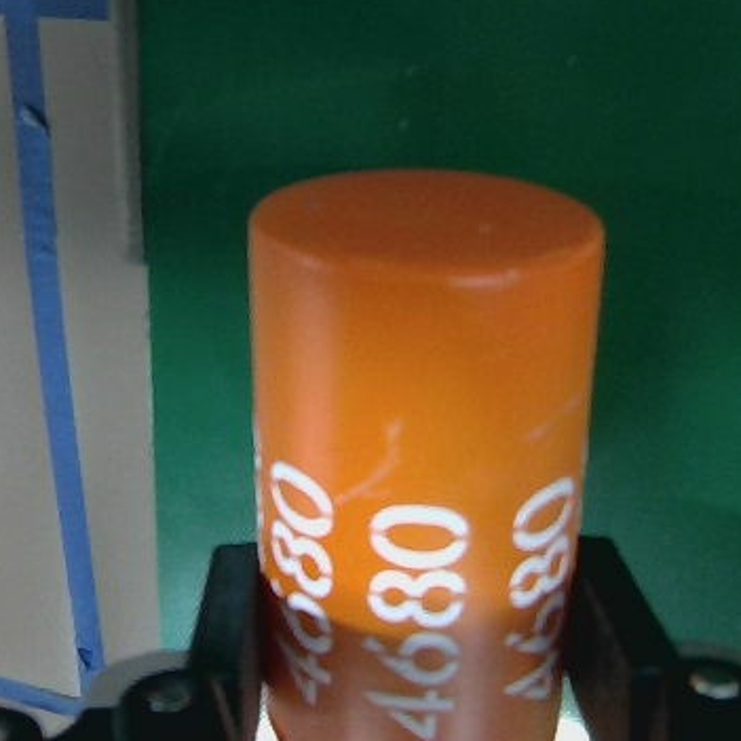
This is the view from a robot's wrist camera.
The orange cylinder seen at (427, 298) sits 7.1cm from the gripper's fingertips.
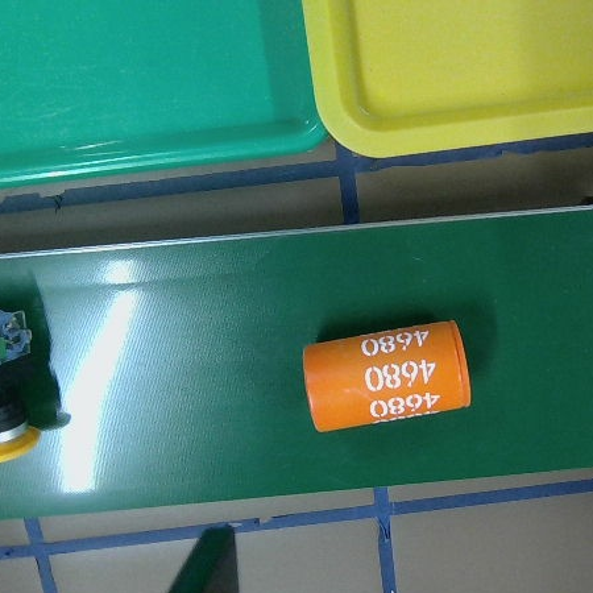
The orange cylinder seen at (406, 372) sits 14.8cm from the gripper's fingertips.
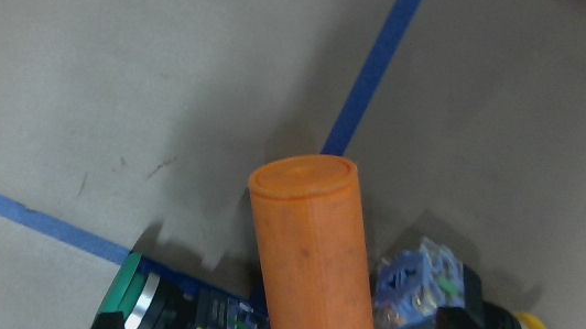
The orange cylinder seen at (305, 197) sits 5.3cm from the gripper's fingertips.
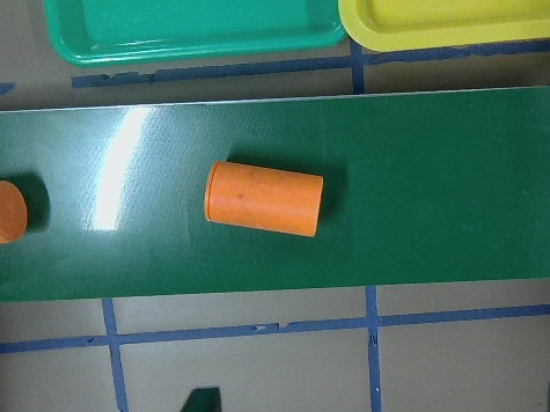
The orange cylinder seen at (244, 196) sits 24.8cm from the gripper's fingertips.
